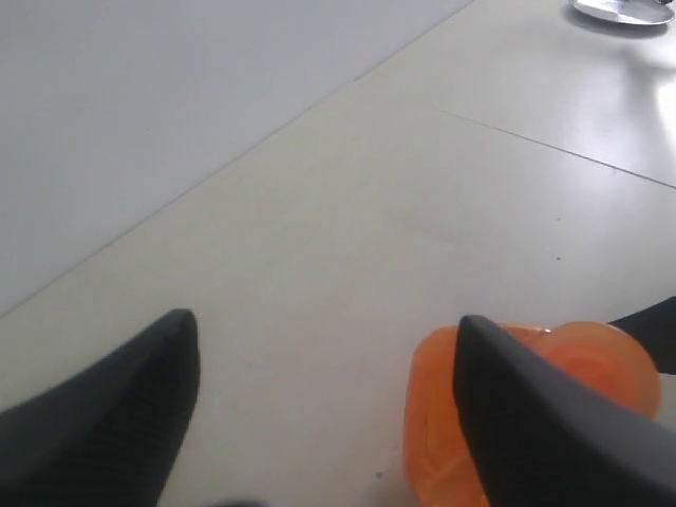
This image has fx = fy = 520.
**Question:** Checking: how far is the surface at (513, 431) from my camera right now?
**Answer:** ~9.0 centimetres

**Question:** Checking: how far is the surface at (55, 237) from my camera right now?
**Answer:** ~50.6 centimetres

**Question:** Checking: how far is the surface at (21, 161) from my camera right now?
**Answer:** ~45.1 centimetres

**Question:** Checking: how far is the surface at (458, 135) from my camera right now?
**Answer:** ~71.7 centimetres

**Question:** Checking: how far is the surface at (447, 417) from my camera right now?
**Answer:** ~21.5 centimetres

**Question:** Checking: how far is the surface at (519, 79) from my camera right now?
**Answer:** ~83.4 centimetres

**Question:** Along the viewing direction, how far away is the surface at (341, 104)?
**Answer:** ~79.0 centimetres

